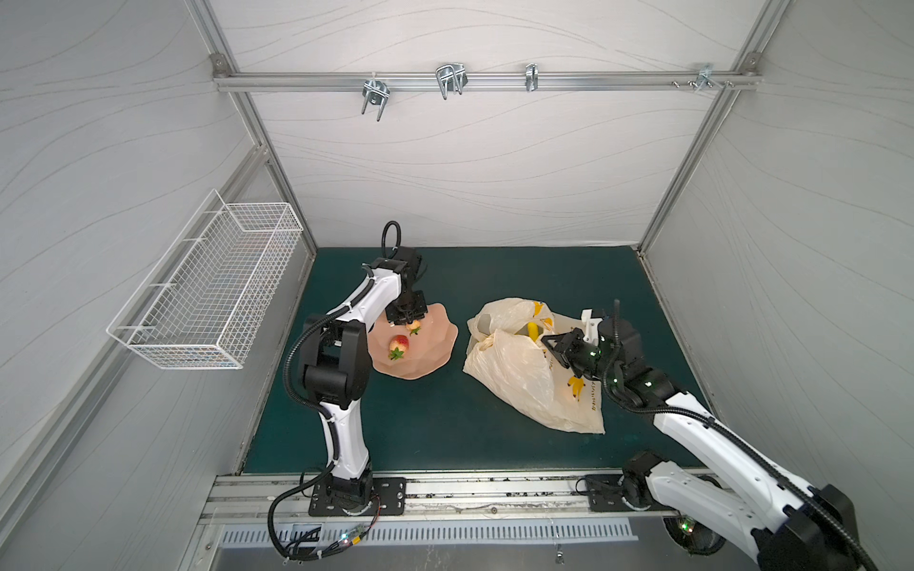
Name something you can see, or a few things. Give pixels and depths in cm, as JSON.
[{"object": "aluminium base rail", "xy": [551, 497], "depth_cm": 76.6}]
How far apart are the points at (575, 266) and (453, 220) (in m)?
0.450
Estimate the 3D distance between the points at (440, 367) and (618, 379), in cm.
43.6
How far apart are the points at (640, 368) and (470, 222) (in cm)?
74.3
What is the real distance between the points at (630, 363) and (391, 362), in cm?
59.1
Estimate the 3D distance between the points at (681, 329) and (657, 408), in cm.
66.2
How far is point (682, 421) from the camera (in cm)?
51.7
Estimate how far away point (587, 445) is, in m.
0.827
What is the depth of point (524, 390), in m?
0.760
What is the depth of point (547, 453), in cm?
82.1
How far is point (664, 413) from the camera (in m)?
0.537
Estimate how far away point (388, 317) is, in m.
0.859
